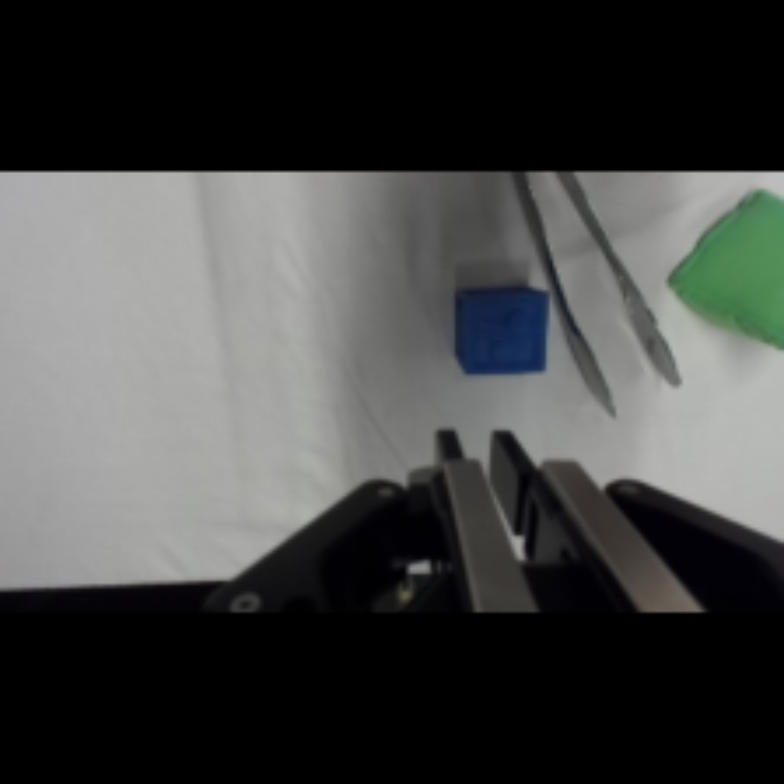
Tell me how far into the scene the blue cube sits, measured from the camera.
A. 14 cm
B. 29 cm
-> B. 29 cm
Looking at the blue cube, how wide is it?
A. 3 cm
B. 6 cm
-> B. 6 cm
